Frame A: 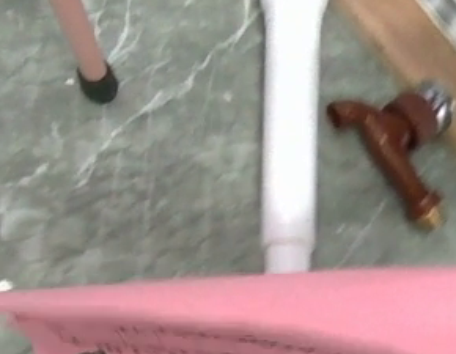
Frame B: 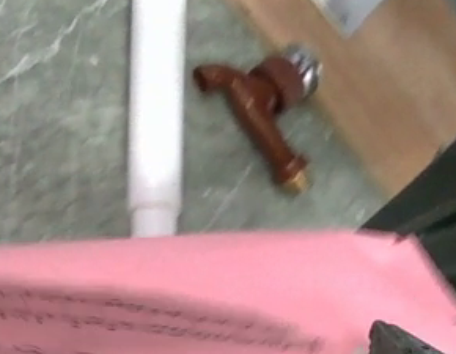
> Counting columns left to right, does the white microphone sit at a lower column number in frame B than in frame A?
yes
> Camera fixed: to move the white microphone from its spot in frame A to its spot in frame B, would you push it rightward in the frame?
no
